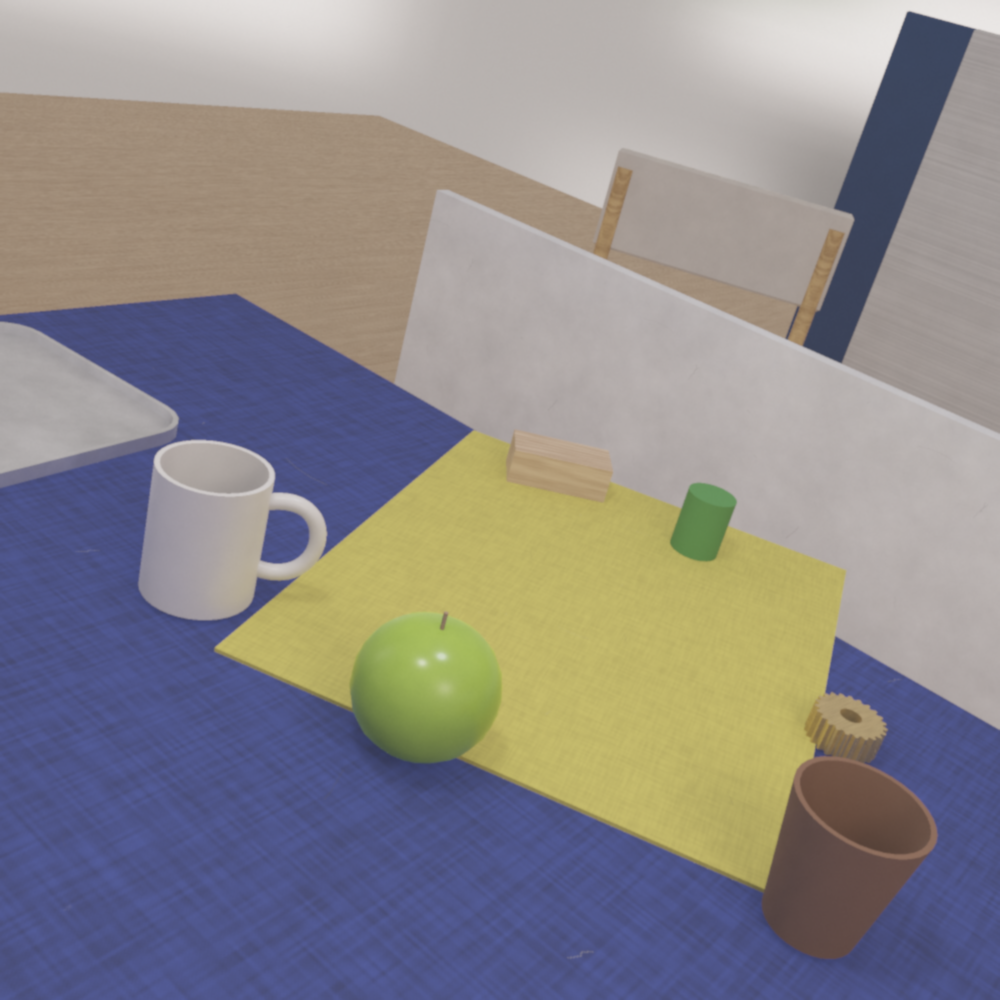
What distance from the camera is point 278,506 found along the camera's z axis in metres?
0.696

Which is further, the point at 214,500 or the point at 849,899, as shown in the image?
the point at 214,500

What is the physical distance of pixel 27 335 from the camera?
985mm

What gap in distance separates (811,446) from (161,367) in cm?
62.5

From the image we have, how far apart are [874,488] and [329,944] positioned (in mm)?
793

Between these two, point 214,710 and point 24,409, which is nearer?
point 214,710

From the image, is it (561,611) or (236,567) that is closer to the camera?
(236,567)

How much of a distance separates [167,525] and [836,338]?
2.729m

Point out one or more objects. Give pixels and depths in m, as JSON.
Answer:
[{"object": "mug", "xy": [215, 530], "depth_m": 0.667}, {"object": "gear", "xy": [845, 728], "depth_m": 0.724}]

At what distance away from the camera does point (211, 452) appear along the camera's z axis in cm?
71.5

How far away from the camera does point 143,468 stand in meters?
0.843

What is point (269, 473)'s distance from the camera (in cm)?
69.6

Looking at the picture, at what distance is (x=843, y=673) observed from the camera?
0.829m

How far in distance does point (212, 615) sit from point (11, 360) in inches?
14.77

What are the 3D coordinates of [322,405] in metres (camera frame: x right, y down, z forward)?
(-0.154, -0.082, 1.019)

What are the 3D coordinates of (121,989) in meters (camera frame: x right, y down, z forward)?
(-0.150, 0.194, 0.466)

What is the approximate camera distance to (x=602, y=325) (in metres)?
1.297

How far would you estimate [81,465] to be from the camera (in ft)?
2.702
